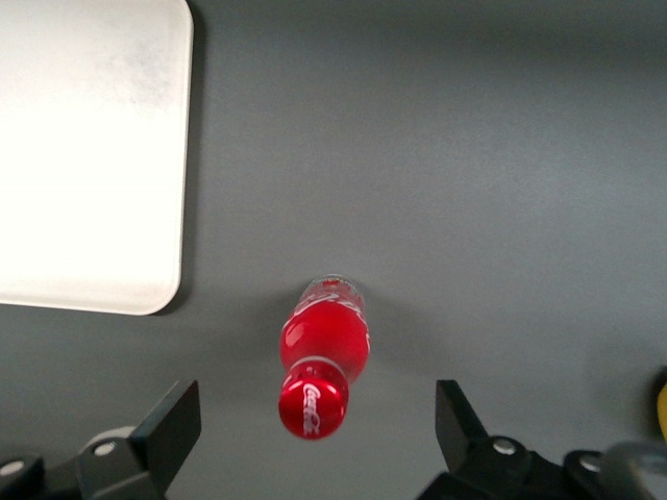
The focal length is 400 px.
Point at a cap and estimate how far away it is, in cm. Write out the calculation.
Position in the image: (314, 395)
Edge pixels: (304, 437), (323, 360)
Size in the image = √((323 - 304)² + (437 - 360)²) = 79 px
Real size ≈ 3.0 cm
Distance from the camera = focal length · real size / size in the image = 400 · 3.0 / 79 = 15.2 cm
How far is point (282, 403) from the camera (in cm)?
15.8
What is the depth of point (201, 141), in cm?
33.0
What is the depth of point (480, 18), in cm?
32.0
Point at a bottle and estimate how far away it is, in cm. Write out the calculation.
Position in the image: (325, 346)
Edge pixels: (281, 355), (366, 358)
Size in the image = √((366 - 281)² + (358 - 355)²) = 85 px
Real size ≈ 4.5 cm
Distance from the camera = focal length · real size / size in the image = 400 · 4.5 / 85 = 21.2 cm
